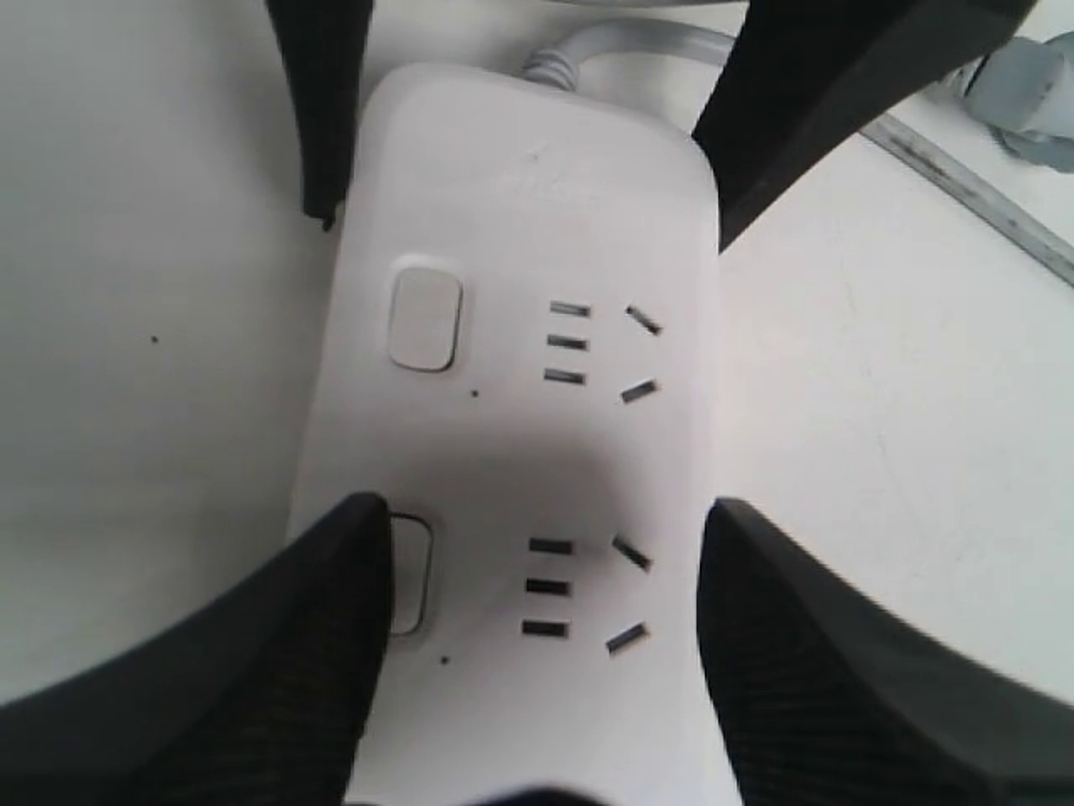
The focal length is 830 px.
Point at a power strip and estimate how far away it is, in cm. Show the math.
Pixel: (516, 390)
Endpoints: (306, 444), (709, 430)
Apparent size = sqrt((709 - 306)^2 + (444 - 430)^2) = 403 px
Real size: about 7.2 cm
Depth = focal length * real size / apparent size = 830 * 7.2 / 403 = 14.8 cm
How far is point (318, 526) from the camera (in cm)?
10.4
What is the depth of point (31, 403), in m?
0.146
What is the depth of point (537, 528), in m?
0.138
